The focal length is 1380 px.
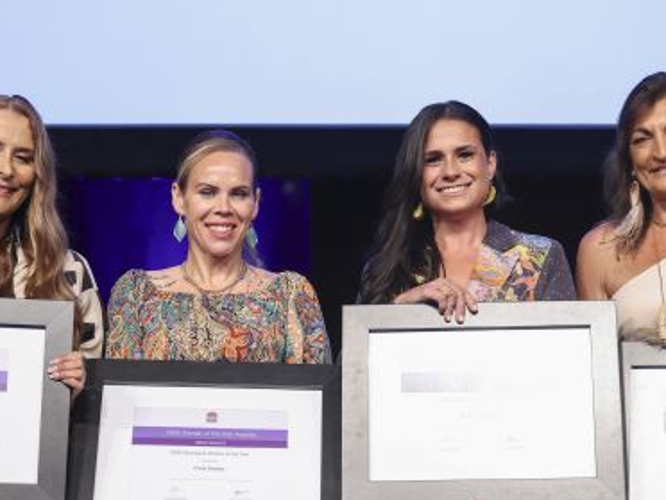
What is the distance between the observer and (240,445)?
212 cm

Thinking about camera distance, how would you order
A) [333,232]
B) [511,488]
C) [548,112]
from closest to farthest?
[511,488], [548,112], [333,232]

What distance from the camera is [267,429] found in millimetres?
2126

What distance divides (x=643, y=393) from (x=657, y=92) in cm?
51

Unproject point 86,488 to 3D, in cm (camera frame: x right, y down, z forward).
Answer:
(-37, 36, 207)

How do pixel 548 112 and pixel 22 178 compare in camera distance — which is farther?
pixel 548 112

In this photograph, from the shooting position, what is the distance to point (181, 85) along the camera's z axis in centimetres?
396

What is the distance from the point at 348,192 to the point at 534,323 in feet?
10.3

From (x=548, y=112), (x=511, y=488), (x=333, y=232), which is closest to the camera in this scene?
(x=511, y=488)

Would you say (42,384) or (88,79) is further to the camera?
(88,79)

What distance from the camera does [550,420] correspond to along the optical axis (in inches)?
80.7

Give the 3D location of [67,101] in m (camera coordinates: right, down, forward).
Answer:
(-0.76, -0.42, 3.94)

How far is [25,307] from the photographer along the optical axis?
2.09m

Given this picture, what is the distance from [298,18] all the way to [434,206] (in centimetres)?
185

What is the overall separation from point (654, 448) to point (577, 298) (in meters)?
0.36

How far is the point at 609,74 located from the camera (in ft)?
12.9

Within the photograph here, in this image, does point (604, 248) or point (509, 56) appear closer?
point (604, 248)

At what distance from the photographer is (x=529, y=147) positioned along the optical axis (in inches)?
159

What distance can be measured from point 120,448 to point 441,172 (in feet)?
2.20

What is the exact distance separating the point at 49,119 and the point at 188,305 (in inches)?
73.4

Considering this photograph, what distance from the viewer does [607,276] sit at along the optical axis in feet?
7.56

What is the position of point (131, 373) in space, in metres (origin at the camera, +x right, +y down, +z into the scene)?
(-0.31, 0.19, 2.13)

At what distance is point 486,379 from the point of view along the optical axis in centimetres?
207
